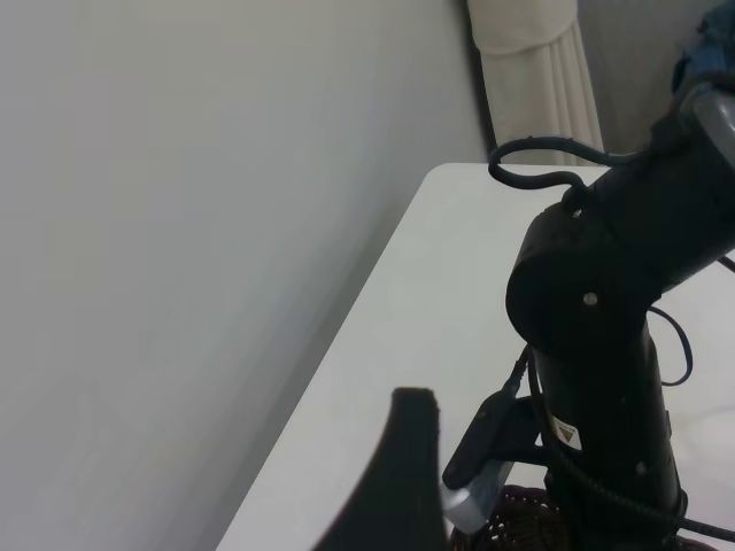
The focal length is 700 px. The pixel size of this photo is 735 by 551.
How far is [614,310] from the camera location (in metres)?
0.34

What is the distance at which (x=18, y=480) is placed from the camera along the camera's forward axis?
2.116 ft

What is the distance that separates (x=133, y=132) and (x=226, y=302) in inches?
9.09

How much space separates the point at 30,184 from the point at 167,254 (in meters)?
0.17

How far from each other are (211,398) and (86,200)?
0.29m

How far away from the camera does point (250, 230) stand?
867 millimetres

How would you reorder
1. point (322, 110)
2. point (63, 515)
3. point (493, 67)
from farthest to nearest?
1. point (493, 67)
2. point (322, 110)
3. point (63, 515)

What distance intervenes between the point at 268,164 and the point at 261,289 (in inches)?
6.21

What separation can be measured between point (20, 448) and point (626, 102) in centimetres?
136.0

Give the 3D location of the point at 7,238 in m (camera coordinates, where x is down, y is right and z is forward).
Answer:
(-0.039, -0.314, 0.607)

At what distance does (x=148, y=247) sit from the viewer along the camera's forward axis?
73.6 centimetres

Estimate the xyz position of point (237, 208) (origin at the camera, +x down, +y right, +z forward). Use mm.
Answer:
(-90, -165, 840)

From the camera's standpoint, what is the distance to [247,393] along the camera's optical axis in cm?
89.2

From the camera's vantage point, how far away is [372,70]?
1.05 m

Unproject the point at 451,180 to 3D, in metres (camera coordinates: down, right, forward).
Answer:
(-0.144, 0.107, 0.979)

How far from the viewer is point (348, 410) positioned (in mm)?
776

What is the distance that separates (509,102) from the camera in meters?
1.36

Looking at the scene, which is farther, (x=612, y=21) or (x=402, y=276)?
(x=612, y=21)

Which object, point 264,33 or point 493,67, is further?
point 493,67

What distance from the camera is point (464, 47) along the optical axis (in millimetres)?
1306

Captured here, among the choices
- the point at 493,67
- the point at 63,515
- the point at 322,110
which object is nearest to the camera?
the point at 63,515

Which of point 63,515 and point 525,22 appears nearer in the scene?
point 63,515

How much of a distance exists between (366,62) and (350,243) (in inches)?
10.51
